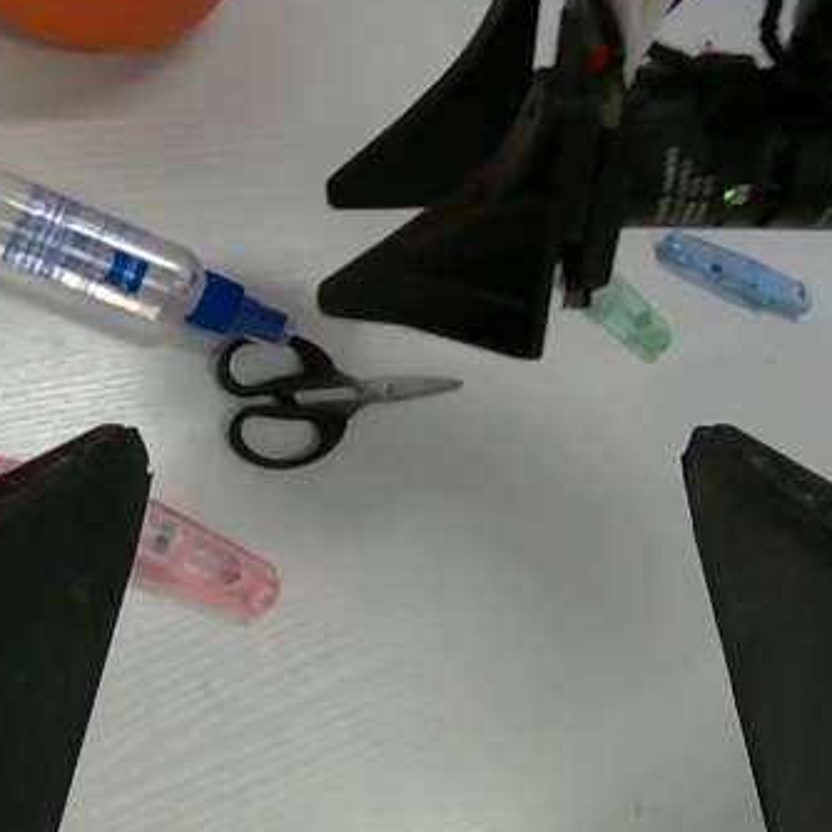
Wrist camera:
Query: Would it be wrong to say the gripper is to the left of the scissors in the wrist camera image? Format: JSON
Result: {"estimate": "yes"}
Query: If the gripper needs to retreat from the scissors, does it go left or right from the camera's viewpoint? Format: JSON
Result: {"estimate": "right"}
